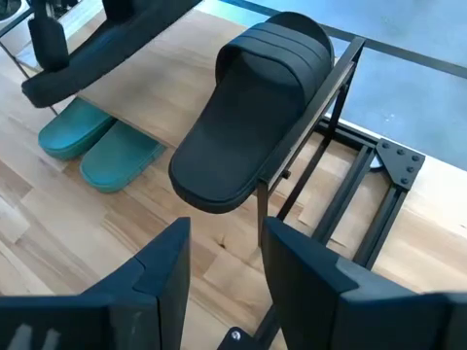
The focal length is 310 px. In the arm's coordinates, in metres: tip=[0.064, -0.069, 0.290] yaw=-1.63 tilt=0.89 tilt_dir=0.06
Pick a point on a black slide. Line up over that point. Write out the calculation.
Black slide: at (216, 169)
Going straight down, the gripper lands at: (244, 319)
Offset right in the image: about -0.014 m
Offset up in the image: about 0.104 m
Image right, in the arm's axes = (cos(yaw), sin(yaw)) = (cos(-1.63), sin(-1.63)) = (-0.059, -0.998)
Image up, in the arm's axes = (-sin(yaw), cos(yaw)) = (0.998, -0.059)
Move = offset right * image right + offset up * image up = -0.014 * (-0.059, -0.998) + 0.104 * (0.998, -0.059) = (0.105, 0.008) m
Target = tip + move = (0.064, -0.069) + (0.105, 0.008) = (0.169, -0.061) m
Distance to move = sqrt(0.105^2 + 0.008^2) = 0.105 m
Lined up to begin with (within 0.02 m)? 0.105 >= 0.02, so no
